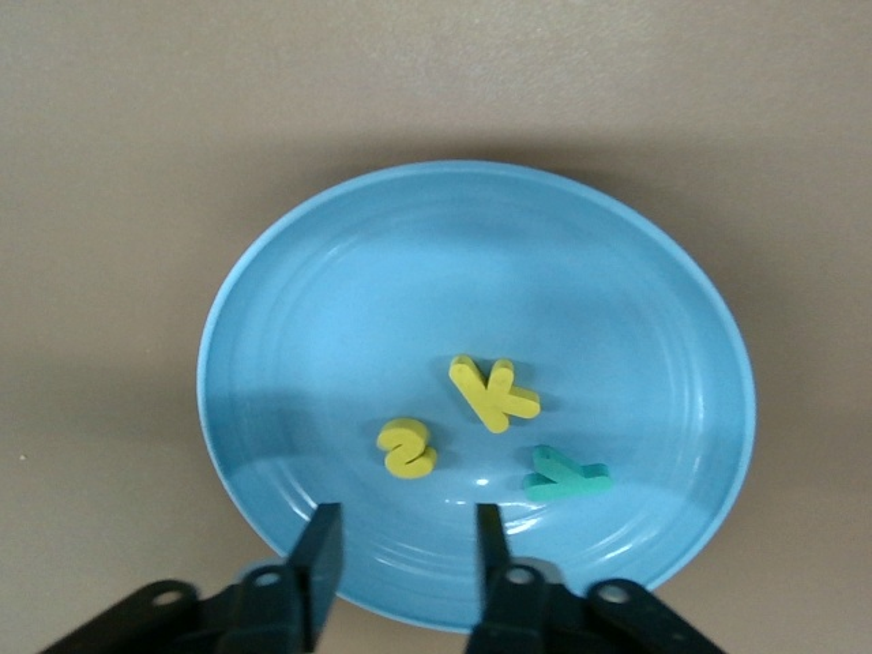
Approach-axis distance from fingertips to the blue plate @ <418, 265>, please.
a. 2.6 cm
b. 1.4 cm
a
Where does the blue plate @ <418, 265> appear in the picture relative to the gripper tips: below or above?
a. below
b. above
b
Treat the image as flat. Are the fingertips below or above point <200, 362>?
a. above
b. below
b
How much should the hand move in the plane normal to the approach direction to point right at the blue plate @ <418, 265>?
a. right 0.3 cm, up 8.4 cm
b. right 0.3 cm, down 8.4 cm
a
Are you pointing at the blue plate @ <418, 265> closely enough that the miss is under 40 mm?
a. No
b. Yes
a
